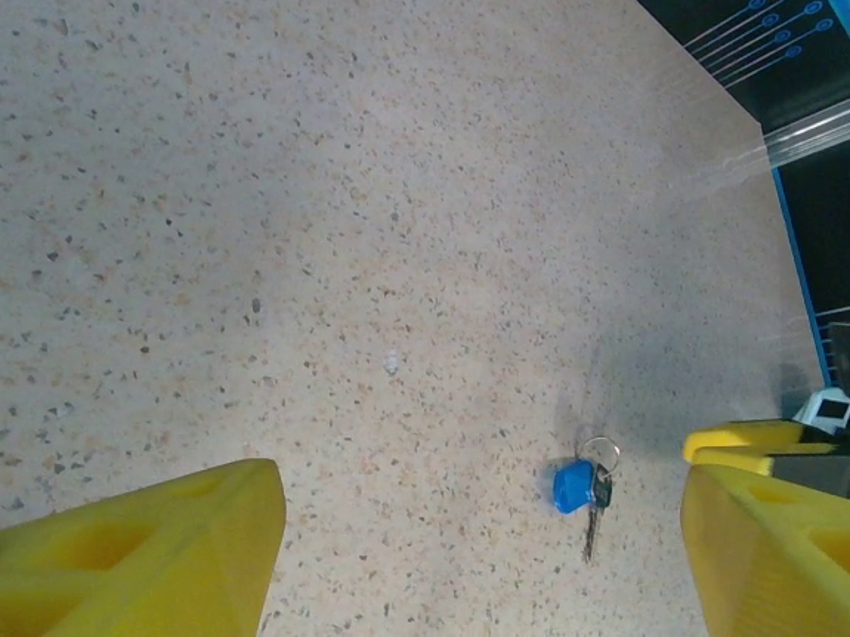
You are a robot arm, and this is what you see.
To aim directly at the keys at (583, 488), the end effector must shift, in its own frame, down.
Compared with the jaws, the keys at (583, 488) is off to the right.
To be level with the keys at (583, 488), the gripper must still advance 154mm.
